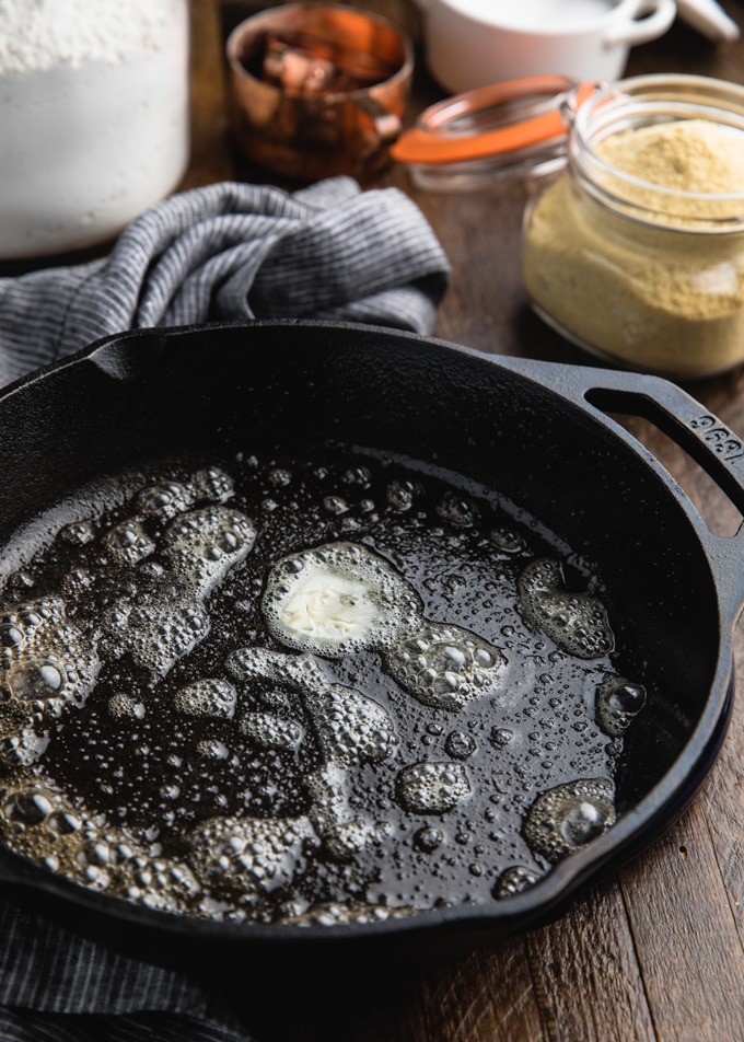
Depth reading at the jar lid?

around 817 millimeters

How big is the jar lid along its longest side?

around 98 millimeters

